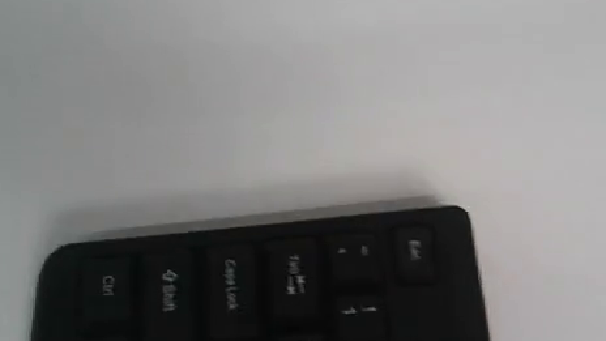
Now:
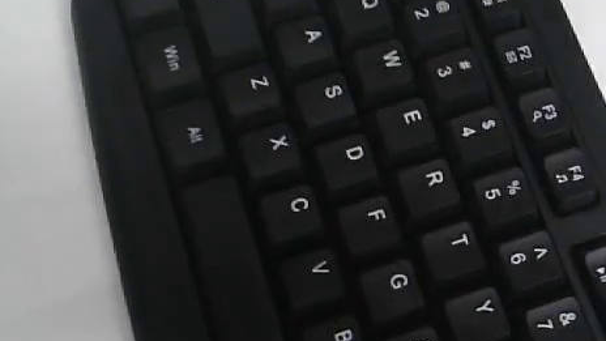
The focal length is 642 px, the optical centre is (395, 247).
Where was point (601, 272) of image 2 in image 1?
out of view
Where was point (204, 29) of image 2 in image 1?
out of view
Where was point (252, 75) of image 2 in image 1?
out of view
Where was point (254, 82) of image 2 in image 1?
out of view
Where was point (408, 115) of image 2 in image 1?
out of view
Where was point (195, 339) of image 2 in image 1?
out of view
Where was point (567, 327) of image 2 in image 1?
out of view
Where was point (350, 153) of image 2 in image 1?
out of view
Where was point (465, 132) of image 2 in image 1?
out of view
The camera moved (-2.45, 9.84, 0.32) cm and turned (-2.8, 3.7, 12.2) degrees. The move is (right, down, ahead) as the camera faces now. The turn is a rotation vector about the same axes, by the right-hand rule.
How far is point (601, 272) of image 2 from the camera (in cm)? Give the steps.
In image 1: out of view, so can't triangulate
Estimated depth ≈ 16.9 cm
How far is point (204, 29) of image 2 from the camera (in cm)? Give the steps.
In image 1: out of view, so can't triangulate
Estimated depth ≈ 18.4 cm
